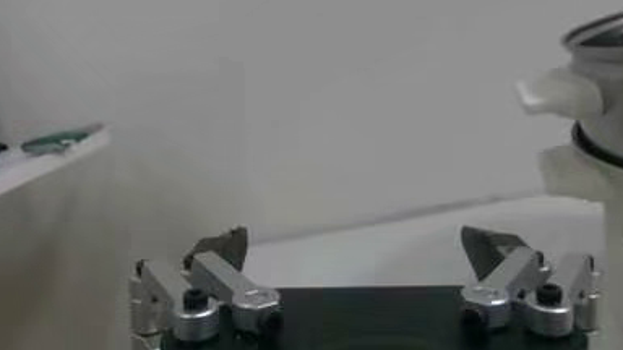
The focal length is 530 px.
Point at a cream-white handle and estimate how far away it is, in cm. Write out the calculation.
Position in the image: (562, 93)
Opposite edges: (516, 86), (603, 98)
Size in the image = sqrt((603 - 516)**2 + (98 - 86)**2) = 88 px
Real size ~ 6.1 cm
Depth = focal length * real size / size in the image = 530 * 6.1 / 88 = 36.7 cm
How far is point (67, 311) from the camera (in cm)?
83.8
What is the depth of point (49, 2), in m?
0.754
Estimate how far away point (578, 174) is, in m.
0.365
